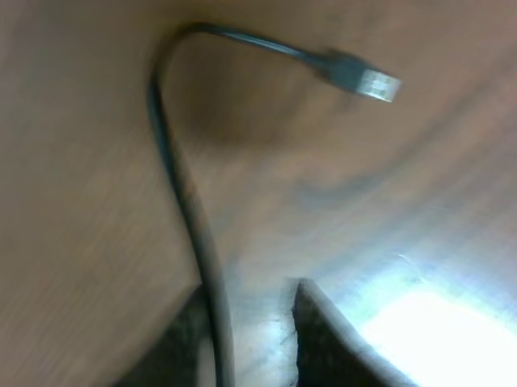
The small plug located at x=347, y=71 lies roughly 14 cm from the fingertips.
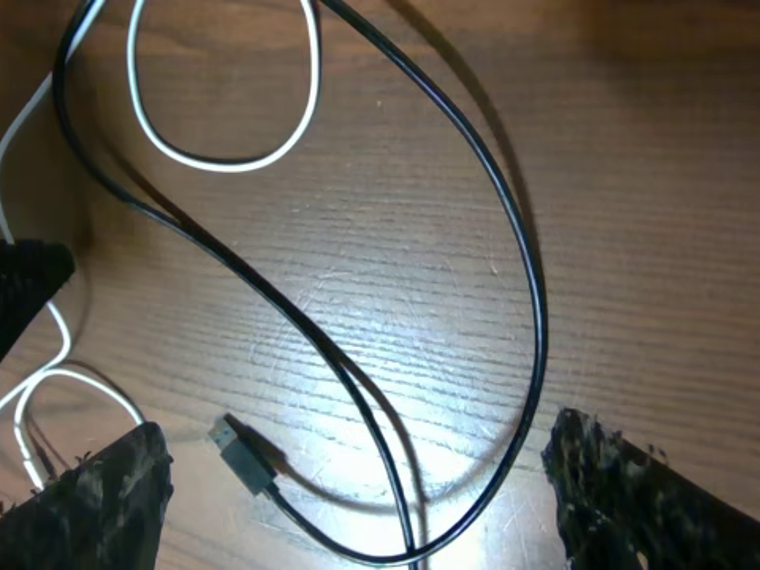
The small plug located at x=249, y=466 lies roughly 18 cm from the fingertips.
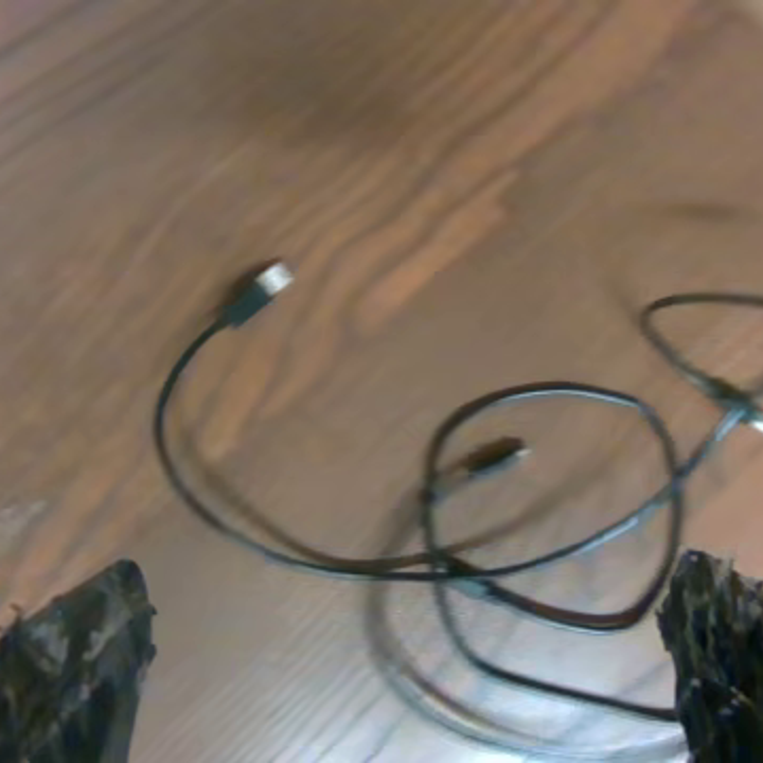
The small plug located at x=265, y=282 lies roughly 29 cm from the fingertips.
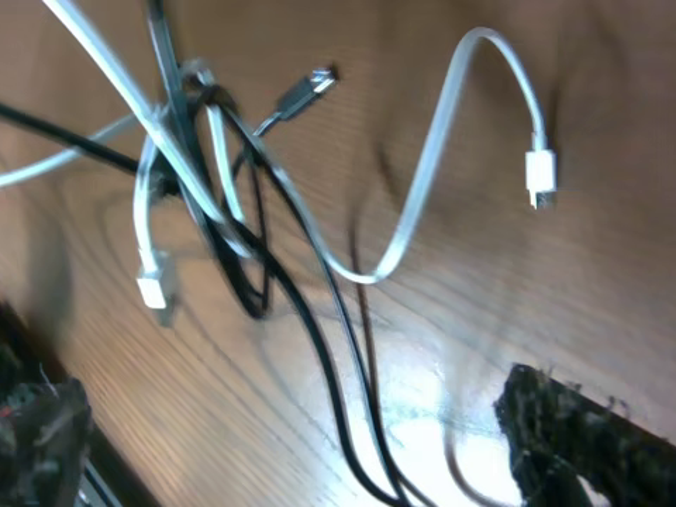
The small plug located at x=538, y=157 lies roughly 17 cm from the fingertips.
